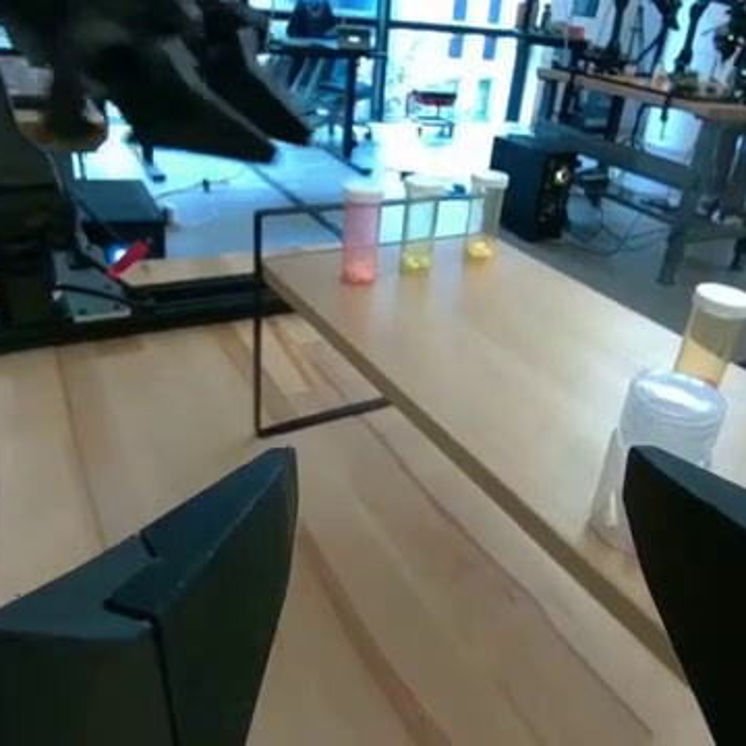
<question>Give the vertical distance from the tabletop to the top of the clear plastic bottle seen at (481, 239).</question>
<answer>about 20.3 centimeters</answer>
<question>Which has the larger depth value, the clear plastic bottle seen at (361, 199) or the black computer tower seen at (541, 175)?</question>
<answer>the black computer tower</answer>
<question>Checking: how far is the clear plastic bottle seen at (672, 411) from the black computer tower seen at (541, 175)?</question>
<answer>about 336.6 centimeters</answer>
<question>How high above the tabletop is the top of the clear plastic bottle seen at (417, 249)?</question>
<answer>about 19.9 centimeters</answer>
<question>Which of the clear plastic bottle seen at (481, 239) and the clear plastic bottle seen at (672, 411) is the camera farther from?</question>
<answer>the clear plastic bottle seen at (481, 239)</answer>
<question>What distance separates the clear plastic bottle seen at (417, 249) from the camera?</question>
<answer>about 46.5 centimeters</answer>
